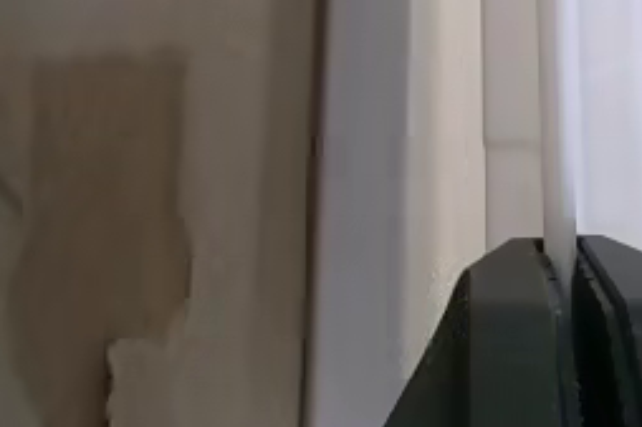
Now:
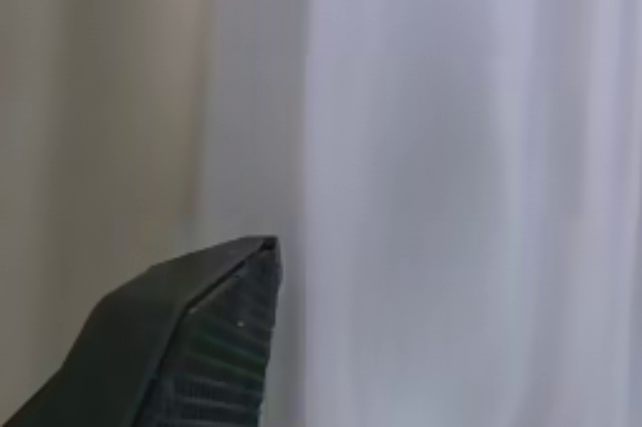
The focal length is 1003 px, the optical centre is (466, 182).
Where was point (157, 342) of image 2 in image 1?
on the gripper
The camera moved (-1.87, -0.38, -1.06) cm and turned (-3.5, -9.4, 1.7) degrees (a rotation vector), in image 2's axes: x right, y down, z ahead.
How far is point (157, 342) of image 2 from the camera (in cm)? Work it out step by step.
Match in image 1: it moves with the camera, so can't triangulate
Depth ≈ 7.2 cm
